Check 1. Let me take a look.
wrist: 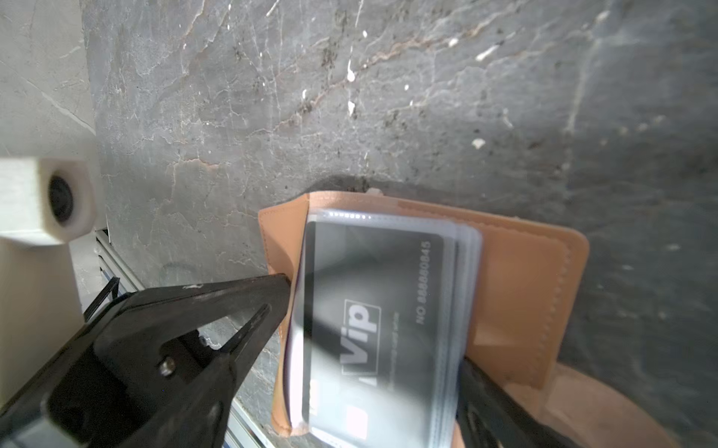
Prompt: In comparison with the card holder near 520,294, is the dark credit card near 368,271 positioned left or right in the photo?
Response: left

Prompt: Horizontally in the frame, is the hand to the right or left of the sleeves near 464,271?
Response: left

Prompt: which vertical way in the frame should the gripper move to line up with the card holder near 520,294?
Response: up

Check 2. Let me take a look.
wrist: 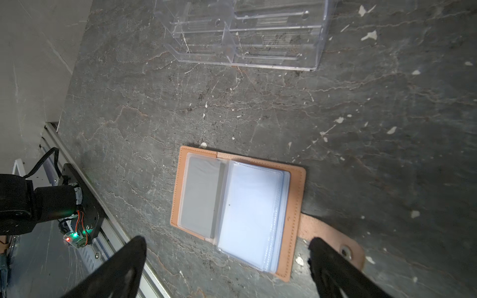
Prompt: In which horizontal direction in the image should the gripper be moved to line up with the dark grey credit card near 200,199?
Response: left

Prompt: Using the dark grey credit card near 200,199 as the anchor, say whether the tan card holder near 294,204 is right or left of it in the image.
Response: right

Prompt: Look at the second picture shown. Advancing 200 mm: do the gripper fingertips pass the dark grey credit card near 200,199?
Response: yes

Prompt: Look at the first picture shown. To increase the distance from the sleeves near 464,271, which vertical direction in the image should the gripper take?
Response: down

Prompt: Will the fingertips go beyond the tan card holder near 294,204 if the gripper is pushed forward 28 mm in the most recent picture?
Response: no

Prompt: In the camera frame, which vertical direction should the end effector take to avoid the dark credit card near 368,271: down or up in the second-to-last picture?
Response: down

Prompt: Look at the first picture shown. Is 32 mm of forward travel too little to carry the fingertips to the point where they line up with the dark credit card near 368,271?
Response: no

